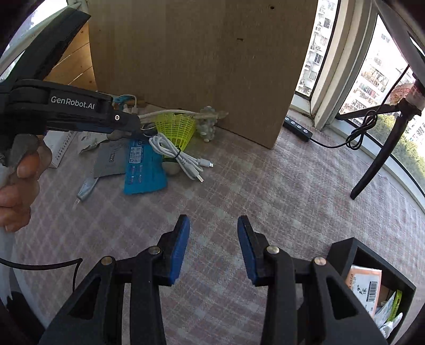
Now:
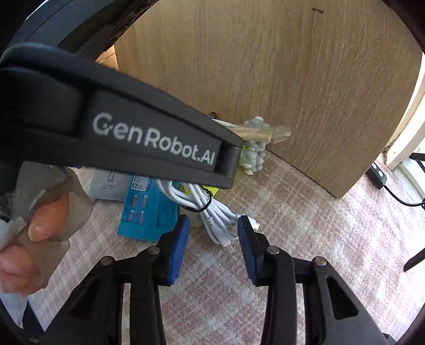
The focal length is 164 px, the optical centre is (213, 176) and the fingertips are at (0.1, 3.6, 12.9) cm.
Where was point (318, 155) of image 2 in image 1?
[249, 123]
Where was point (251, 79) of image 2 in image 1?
[201, 82]
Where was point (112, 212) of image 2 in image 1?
[115, 183]
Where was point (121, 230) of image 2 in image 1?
[126, 190]
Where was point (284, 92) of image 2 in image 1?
[222, 88]
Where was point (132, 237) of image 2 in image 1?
[135, 193]
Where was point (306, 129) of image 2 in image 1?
[239, 109]
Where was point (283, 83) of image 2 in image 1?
[221, 83]
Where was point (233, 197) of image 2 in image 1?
[200, 155]
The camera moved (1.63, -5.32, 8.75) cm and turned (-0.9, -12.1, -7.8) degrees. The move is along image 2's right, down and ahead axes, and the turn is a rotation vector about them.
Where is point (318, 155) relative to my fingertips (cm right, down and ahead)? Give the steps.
Match in image 1: (249, 123)
Lens distortion: noticeable, but triangulation still works here
Without the rotation = (249, 123) rotated by (0.9, 12.1, 7.8) degrees = (296, 124)
Disparity in y = 124 − 155 = -31 px
Pixels from centre = 124 − 176 = -52 px
Depth = (focal length × move down − pixels from centre × move ahead) ÷ disparity = (164 × (-5.32) − (-52) × 8.75) ÷ (-31) = (-872.48 − (-455)) ÷ (-31) = -417.48 ÷ (-31) = 13.5 cm
Right of the camera ≈ 10.2 cm
Down from the camera ≈ -2.1 cm
From the fingertips = (right, down, depth) − fingertips = (10.2, -2.1, 13.5) − (0.1, 3.6, 12.9) = (10.1, -5.7, 0.6) cm
Is that point where the fingertips would close? no
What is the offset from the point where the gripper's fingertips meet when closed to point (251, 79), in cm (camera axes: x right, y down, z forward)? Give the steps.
Match in image 1: (201, 82)
Lens distortion: too large to triangulate
Estimated depth ≈ 13.0 cm
Right of the camera ≈ 3.5 cm
Down from the camera ≈ -9.0 cm
From the fingertips = (right, down, depth) − fingertips = (3.5, -9.0, 13.0) − (0.1, 3.6, 12.9) = (3.4, -12.6, 0.1) cm
Is that point where the fingertips would close? no
